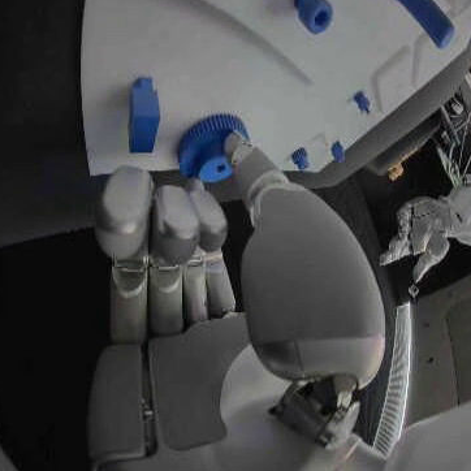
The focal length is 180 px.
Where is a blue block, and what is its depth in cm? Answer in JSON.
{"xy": [143, 98], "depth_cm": 6.6}
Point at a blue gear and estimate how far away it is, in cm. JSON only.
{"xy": [202, 148], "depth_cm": 12.1}
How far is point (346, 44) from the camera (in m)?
0.087
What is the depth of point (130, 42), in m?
0.055
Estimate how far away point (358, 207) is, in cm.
174.0
